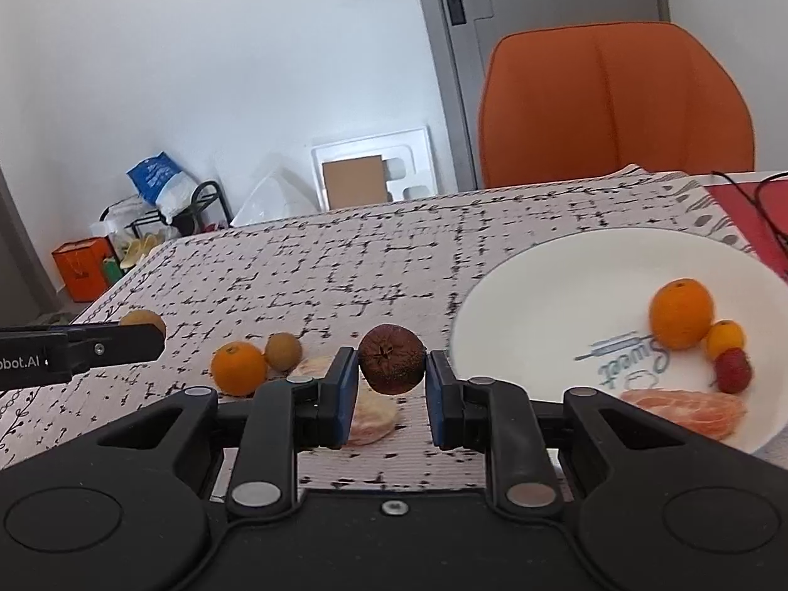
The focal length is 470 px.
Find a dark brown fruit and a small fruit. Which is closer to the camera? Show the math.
Dark brown fruit: at (390, 352), depth: about 12.8 cm
Small fruit: at (683, 304), depth: about 22.8 cm
Depths: 12.8 < 22.8
Closer: dark brown fruit
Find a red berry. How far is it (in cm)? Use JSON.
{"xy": [732, 366], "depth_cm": 18.9}
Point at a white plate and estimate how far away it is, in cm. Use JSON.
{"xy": [557, 318], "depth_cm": 28.6}
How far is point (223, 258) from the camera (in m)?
0.520
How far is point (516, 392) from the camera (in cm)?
9.2
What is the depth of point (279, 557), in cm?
4.5
